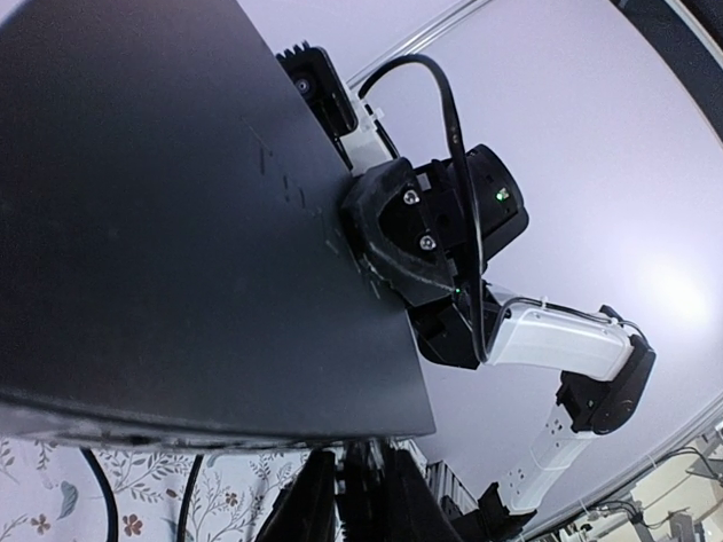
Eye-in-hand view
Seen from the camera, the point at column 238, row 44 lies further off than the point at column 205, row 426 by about 4 cm.
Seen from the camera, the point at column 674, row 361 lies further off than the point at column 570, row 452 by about 22 cm.
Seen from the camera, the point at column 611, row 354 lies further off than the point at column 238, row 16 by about 25 cm.
